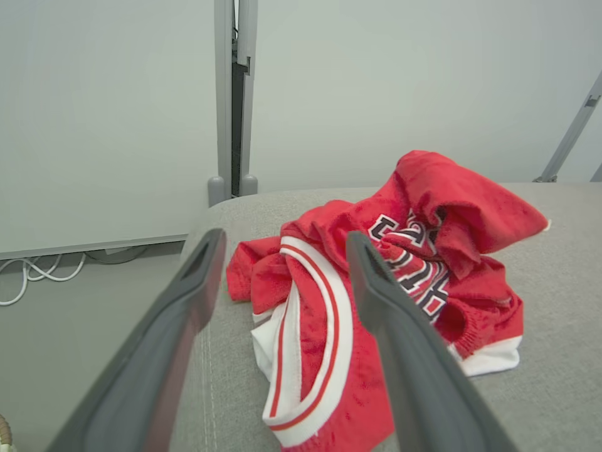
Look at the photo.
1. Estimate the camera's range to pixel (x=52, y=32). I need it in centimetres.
roughly 46.1 centimetres
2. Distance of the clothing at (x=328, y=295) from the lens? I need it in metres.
roughly 0.204 metres
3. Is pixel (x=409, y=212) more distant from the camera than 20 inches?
nope
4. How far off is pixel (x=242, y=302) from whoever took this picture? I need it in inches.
roughly 11.2 inches
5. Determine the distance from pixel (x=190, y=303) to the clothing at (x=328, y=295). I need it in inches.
roughly 5.4 inches
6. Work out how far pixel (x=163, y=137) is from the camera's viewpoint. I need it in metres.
roughly 0.617 metres
